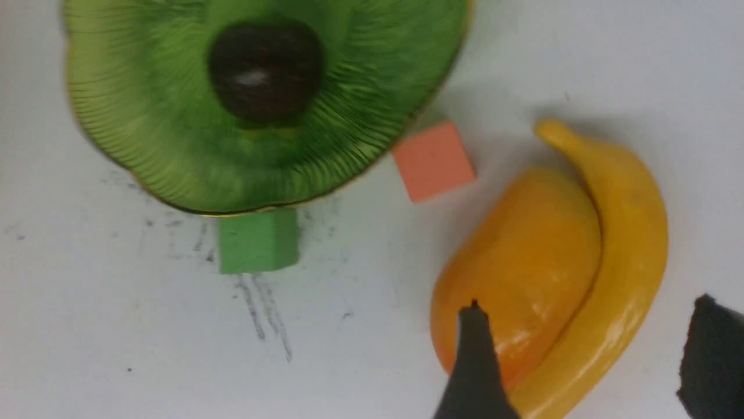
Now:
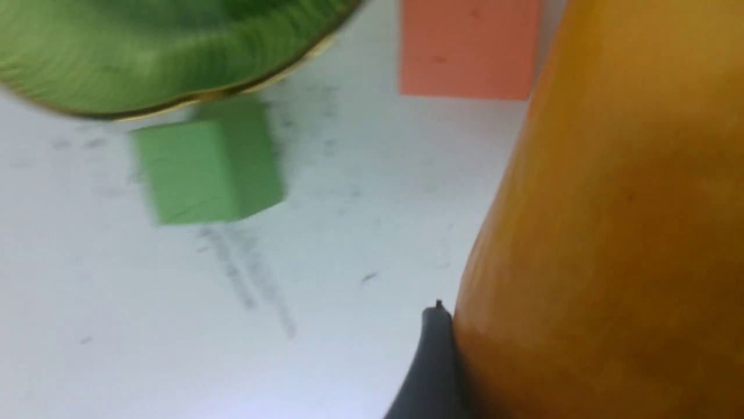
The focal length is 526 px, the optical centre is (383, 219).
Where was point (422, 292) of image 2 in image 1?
[383, 325]
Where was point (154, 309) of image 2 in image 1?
[193, 339]
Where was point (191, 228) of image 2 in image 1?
[231, 281]
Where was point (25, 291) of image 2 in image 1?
[92, 326]
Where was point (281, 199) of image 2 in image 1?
[296, 262]
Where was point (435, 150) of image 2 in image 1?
[394, 236]
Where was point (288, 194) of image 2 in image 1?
[300, 259]
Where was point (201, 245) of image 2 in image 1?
[236, 293]
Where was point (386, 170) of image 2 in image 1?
[364, 247]
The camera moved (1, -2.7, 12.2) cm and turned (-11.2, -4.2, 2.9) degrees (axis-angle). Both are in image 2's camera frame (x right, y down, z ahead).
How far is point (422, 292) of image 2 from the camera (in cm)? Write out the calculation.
In image 1: (383, 325)
Lens distortion: small
Corrected for the turn = (383, 325) rotated by (11.2, 4.2, -2.9) degrees = (424, 220)
Shift in y = 220 - 292 = -72 px
Pixels from centre = 220 - 219 = 1 px
Depth = (focal length * move down - pixels from centre * move ahead) / shift = (526 * (-2.7) - 1 * 12.2) / (-72) = (-1420.2 - 12.2) / (-72) = -1432.4 / (-72) = 19.9 cm
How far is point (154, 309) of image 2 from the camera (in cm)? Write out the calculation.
In image 1: (193, 339)
Lens distortion: small
Corrected for the turn = (193, 339) rotated by (11.2, 4.2, -2.9) degrees = (243, 241)
Shift in x = 243 - 154 = 89 px
Pixels from centre = 243 - 383 = -140 px
Depth = (focal length * move right - pixels from centre * move ahead) / shift = (526 * 1 - (-140) * 12.2) / 89 = (526 - (-1708)) / 89 = 2234 / 89 = 25.1 cm
